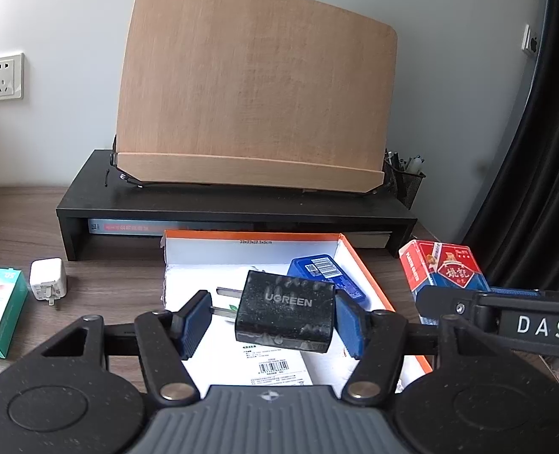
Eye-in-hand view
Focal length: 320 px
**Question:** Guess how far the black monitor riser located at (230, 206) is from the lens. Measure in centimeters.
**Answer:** 37.4

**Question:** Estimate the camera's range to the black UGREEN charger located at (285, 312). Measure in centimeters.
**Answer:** 13.6

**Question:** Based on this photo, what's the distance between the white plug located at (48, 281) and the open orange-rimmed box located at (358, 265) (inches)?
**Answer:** 14.1

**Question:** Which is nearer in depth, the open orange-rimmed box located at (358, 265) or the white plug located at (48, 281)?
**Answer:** white plug

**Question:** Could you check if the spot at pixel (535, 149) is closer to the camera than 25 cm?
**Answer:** Nope.

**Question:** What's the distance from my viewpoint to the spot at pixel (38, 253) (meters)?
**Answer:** 0.328

